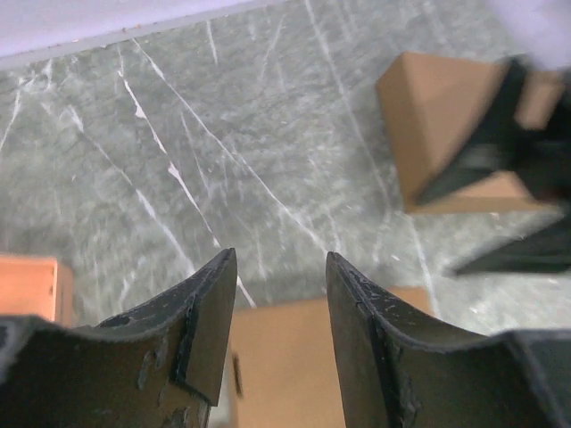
Q: How far off is the paper box near (294,358) from whoever took this picture?
A: Approximately 27.0 centimeters.
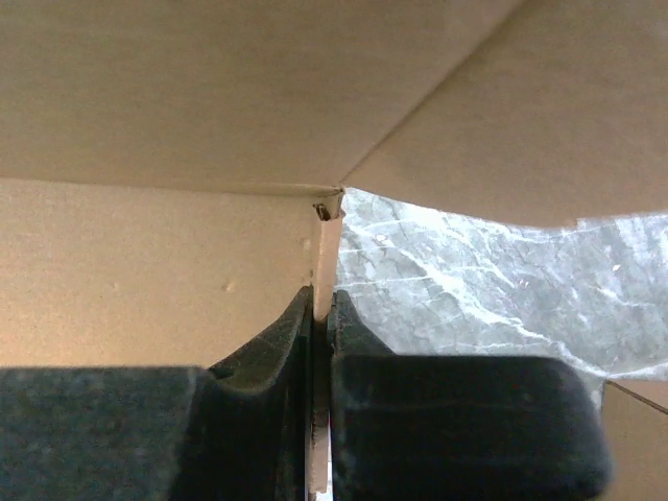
Q: How far off is point (84,313) from whoever took this picture?
A: Approximately 16.1 centimeters.
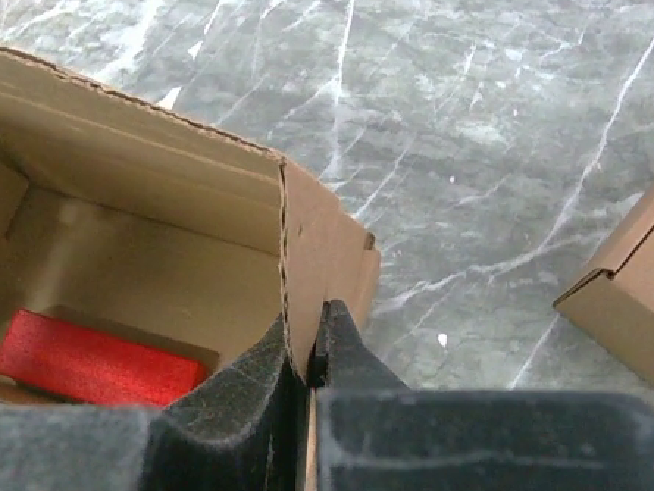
Q: How far off is the red block near (102,362) from whoever took this picture?
A: Approximately 24.1 centimeters.
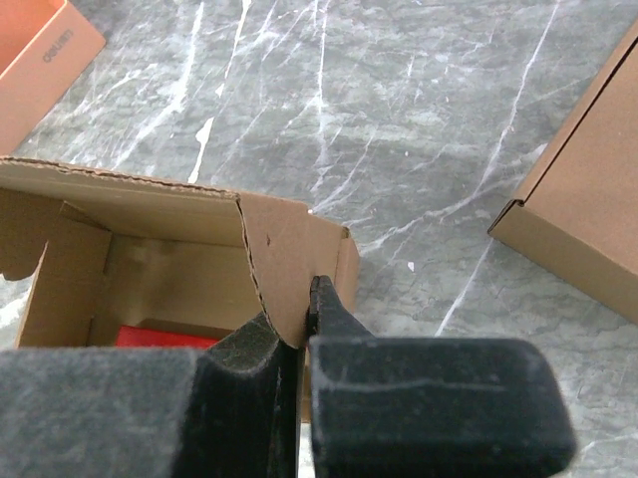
Q: How far off is the paper box near (178,268) from whoever took this picture?
A: Approximately 26.1 centimeters.
